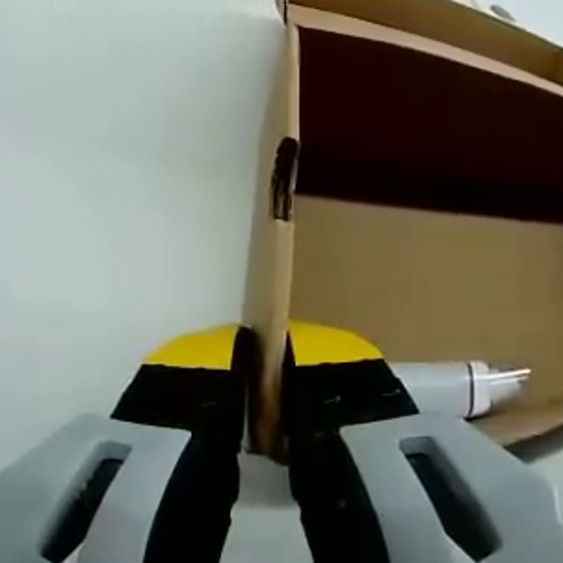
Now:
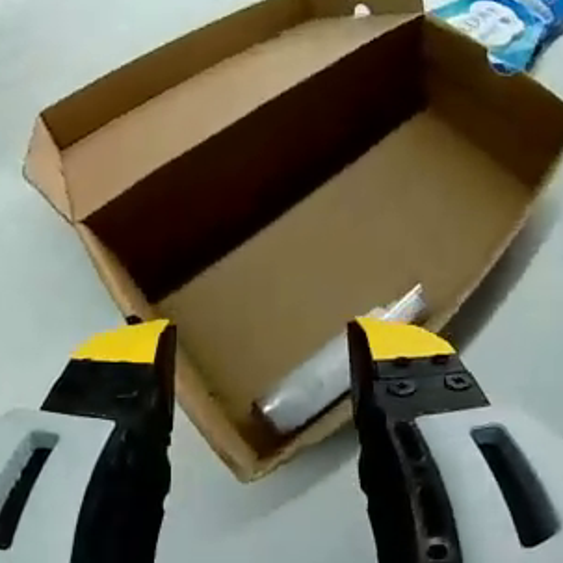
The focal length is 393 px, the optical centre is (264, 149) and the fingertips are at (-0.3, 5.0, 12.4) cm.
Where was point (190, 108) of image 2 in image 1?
[424, 44]
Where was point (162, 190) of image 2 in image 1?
[372, 75]
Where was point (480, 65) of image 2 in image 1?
out of view
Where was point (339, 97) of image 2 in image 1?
[551, 145]
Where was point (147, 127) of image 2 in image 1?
[377, 32]
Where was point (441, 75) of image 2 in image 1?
out of view
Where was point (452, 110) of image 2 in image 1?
out of view
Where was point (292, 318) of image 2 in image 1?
[391, 303]
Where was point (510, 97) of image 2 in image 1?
out of view
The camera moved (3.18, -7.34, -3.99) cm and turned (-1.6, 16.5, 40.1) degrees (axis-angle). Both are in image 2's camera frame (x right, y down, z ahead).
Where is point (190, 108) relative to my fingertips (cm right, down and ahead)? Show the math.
Match in image 1: (424, 44)
Lens distortion: too large to triangulate
Depth ≈ 27.4 cm
Right of the camera = (x − centre x) × depth ÷ focal length = (190 − 264) × 27.4 ÷ 393 = -5.2 cm
Down from the camera = (y − centre y) × depth ÷ focal length = (108 − 149) × 27.4 ÷ 393 = -2.9 cm
Offset = (right, down, depth) − fingertips = (-5.2, -2.9, 27.4) − (-0.3, 5.0, 12.4) = (-4.9, -7.9, 15.0) cm
Between the fingers? no
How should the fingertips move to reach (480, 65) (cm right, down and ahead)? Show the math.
Match in image 1: out of view, so can't triangulate
Depth ≈ 26.2 cm
Right of the camera ≈ 16.5 cm
Down from the camera ≈ -6.3 cm
Offset = (right, down, depth) − fingertips = (16.5, -6.3, 26.2) − (-0.3, 5.0, 12.4) = (16.8, -11.3, 13.8) cm
Between the fingers? no
